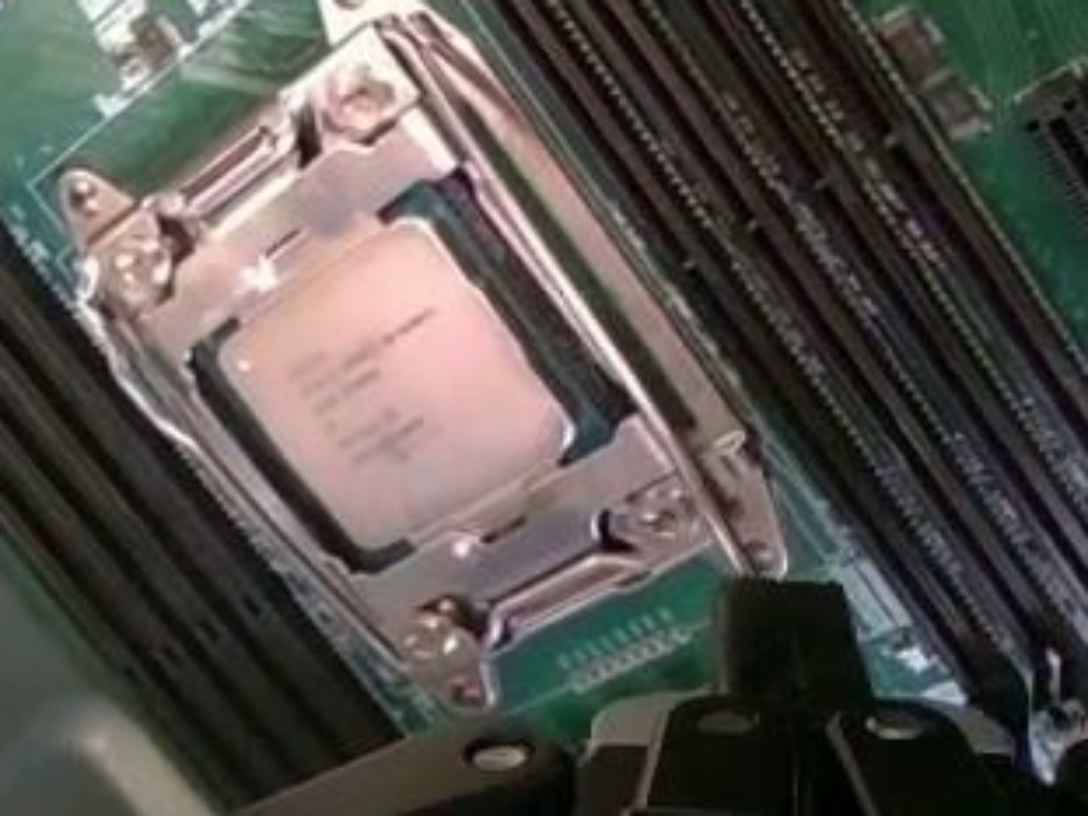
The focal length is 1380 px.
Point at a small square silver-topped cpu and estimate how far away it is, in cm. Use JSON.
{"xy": [383, 376], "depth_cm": 18.9}
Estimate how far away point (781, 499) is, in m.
0.189
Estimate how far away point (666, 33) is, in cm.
17.0
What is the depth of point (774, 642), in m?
0.136
